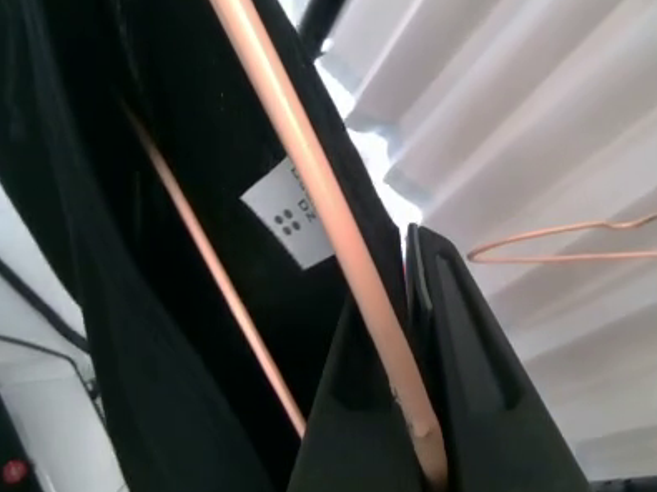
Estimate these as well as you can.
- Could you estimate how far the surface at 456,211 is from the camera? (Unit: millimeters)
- 1240 millimeters
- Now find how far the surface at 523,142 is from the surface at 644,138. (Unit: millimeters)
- 239 millimeters
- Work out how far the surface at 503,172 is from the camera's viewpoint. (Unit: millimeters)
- 1108 millimeters
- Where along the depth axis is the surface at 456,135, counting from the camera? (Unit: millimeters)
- 1210 millimeters
